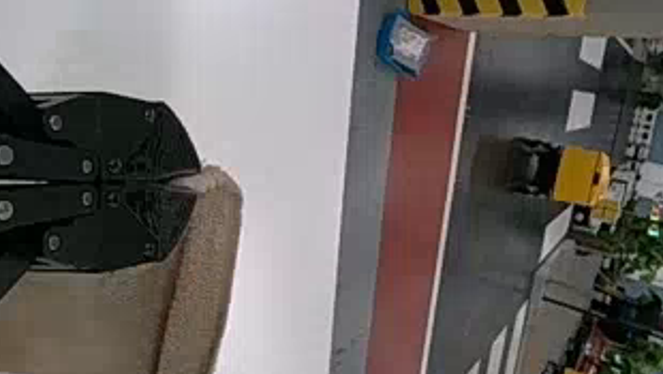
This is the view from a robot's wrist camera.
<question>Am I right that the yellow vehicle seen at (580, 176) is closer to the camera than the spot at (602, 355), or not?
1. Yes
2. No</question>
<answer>1.</answer>
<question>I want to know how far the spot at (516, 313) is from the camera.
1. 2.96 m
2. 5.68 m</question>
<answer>2.</answer>
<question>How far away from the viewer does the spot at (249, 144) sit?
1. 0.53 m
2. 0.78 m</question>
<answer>1.</answer>
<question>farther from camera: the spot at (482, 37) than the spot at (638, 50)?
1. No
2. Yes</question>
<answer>1.</answer>
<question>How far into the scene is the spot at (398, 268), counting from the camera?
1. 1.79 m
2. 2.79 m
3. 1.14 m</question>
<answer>2.</answer>
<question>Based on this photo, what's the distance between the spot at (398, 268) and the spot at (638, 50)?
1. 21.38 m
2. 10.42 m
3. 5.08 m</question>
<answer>2.</answer>
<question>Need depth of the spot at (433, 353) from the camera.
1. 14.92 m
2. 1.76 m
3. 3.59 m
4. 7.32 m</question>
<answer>3.</answer>
